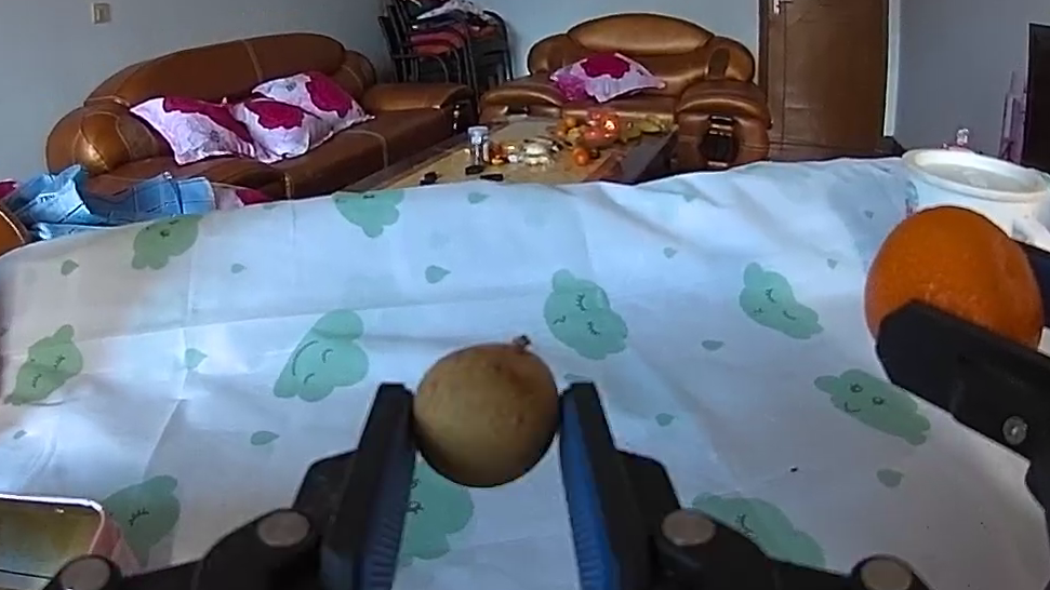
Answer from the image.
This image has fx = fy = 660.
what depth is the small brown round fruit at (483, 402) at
Roughly 10.6 cm.
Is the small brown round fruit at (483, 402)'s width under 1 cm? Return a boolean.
False
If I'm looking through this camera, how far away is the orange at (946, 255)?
Roughly 11.4 cm.
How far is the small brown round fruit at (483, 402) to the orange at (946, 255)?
Roughly 9.9 cm.
